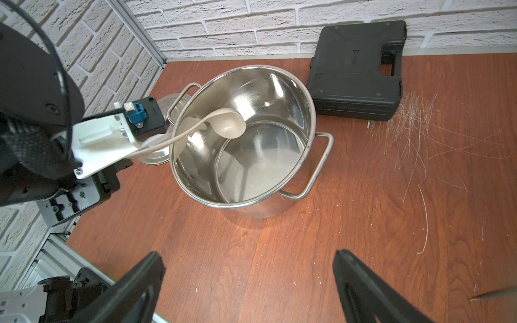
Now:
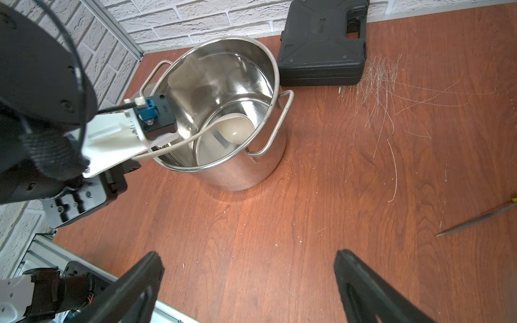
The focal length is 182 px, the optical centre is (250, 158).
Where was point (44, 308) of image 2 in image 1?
[58, 317]
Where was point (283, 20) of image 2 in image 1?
[312, 44]
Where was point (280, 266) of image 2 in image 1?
[298, 306]
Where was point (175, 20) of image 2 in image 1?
[202, 33]
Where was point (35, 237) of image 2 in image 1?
[50, 236]
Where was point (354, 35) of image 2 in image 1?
[387, 67]
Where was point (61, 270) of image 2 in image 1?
[73, 276]
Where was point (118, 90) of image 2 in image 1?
[139, 95]
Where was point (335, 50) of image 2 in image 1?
[368, 85]
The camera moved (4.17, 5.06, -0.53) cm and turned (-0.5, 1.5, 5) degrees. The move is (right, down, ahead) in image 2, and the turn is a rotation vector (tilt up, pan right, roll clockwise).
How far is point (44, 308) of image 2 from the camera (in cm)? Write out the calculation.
In image 1: (58, 317)
Lens distortion: small, but non-square pixels can throw off triangulation
Depth by eye ~ 33.9 cm
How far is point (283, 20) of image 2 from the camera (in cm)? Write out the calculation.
In image 1: (312, 44)
Lens distortion: small, but non-square pixels can throw off triangulation
Depth by eye ~ 54.1 cm
